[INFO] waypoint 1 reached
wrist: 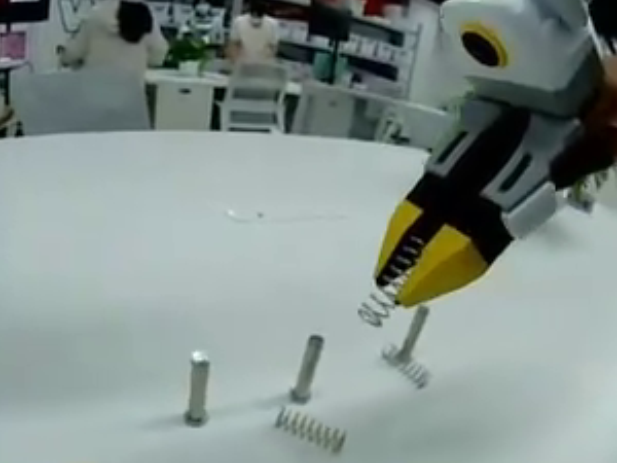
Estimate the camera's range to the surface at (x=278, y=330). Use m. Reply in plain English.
Depth: 0.397 meters.
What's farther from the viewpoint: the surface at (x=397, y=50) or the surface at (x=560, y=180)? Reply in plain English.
The surface at (x=397, y=50).
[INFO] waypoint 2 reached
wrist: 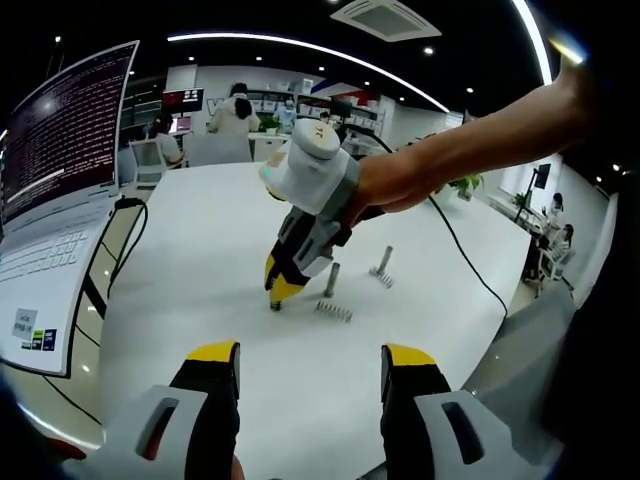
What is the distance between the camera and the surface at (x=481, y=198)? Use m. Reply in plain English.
Close to 2.569 meters.
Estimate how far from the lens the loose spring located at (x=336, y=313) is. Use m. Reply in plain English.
Approximately 0.289 meters.
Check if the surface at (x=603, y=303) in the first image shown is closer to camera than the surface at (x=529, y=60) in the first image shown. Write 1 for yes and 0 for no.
0
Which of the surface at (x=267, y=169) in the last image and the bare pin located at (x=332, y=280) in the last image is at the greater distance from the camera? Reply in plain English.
It would be the bare pin located at (x=332, y=280) in the last image.
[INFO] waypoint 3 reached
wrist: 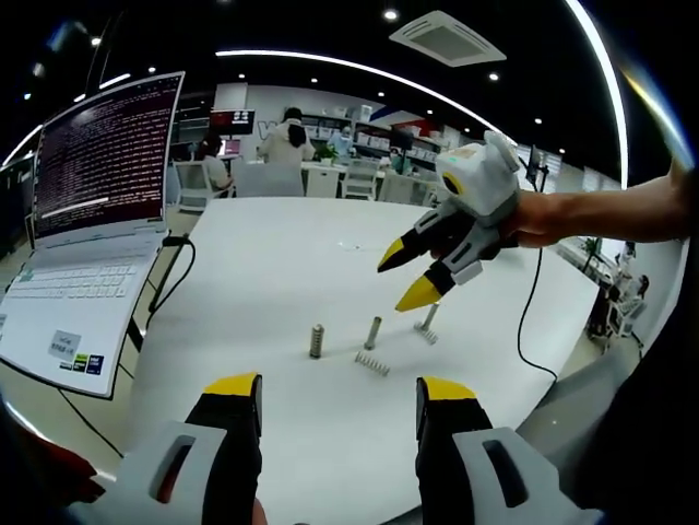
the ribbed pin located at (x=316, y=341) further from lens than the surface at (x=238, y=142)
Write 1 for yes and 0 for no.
0
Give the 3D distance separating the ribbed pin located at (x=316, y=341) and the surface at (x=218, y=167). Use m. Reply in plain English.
2.244 meters or so.
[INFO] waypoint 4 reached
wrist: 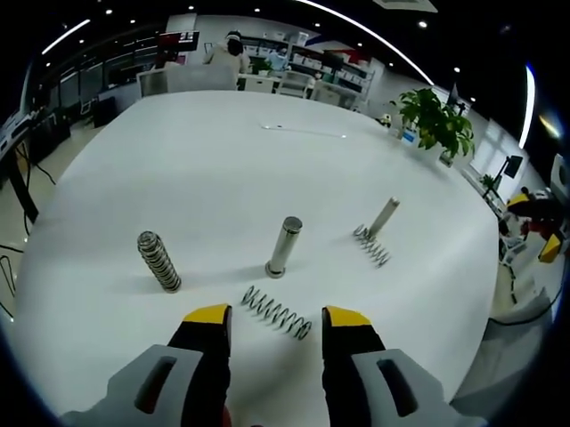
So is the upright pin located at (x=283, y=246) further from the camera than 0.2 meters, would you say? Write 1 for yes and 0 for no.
0
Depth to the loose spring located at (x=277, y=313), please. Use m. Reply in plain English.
Depth: 0.126 meters.
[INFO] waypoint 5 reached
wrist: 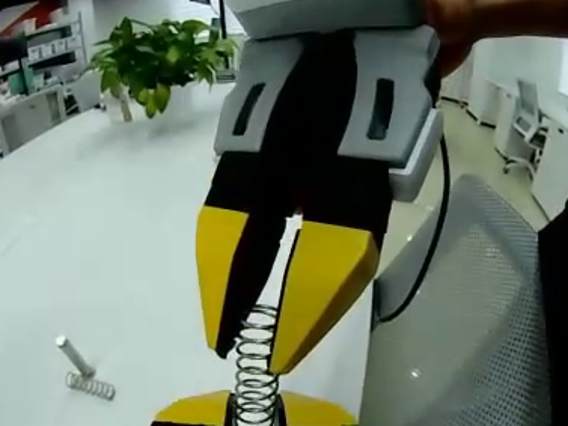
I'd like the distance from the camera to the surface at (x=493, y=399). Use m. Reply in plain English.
Roughly 0.157 meters from the viewpoint.
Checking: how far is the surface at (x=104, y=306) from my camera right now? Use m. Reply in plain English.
About 0.308 meters.
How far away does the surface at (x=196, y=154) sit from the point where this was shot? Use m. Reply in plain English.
Somewhere near 0.659 meters.
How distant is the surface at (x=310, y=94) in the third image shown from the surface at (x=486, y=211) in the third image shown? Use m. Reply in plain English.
They're about 6.158 meters apart.
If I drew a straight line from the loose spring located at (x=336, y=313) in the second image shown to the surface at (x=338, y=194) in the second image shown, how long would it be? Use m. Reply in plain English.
They're about 0.178 meters apart.
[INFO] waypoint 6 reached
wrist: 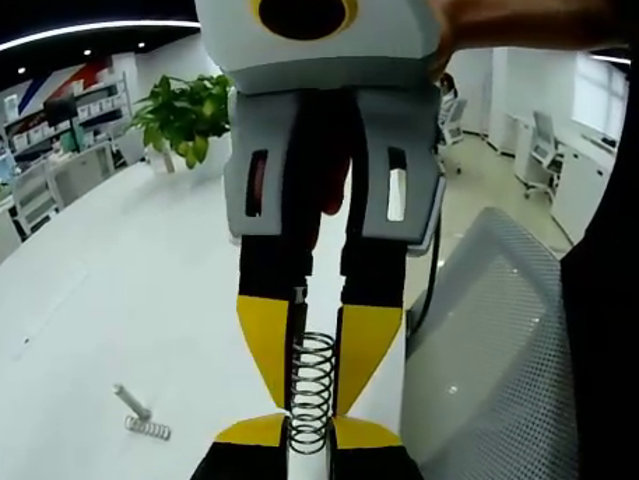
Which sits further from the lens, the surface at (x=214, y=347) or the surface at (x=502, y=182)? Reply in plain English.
The surface at (x=502, y=182) is farther.
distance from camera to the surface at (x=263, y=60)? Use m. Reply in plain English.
Roughly 0.087 meters from the viewpoint.
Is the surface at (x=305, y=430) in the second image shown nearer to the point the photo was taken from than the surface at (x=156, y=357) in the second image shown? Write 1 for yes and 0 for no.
1
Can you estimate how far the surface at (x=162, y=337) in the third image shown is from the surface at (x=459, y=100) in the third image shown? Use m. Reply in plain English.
roughly 5.822 meters
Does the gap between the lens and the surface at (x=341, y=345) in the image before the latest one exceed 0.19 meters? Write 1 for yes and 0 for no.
1
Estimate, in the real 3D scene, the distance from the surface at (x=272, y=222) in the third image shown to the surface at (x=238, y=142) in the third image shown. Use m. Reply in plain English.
roughly 2.817 meters
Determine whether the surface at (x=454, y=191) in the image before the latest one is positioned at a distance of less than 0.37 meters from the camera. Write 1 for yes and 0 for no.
1
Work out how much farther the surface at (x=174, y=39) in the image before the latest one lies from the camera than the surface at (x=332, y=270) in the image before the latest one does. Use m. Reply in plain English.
Just about 0.561 meters.
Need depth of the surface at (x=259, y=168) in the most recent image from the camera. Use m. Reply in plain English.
Approximately 0.111 meters.
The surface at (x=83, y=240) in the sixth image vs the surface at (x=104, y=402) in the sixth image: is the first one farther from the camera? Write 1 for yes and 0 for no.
1
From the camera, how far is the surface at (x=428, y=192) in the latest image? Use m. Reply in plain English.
0.097 meters or so.
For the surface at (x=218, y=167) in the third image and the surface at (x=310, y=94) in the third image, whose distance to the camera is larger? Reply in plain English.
The farther one is the surface at (x=310, y=94) in the third image.
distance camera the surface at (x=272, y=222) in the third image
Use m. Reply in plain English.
About 0.757 meters.
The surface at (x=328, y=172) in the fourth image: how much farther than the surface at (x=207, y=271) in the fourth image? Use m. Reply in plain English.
Something like 0.154 meters.
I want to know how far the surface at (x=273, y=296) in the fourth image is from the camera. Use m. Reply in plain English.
0.137 meters or so.
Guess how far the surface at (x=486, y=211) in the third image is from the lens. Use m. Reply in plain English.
Depth: 0.174 meters.
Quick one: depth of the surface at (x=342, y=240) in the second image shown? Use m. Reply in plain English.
The depth is 0.208 meters.
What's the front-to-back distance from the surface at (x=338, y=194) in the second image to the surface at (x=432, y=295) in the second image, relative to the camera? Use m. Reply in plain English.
By about 0.170 meters.
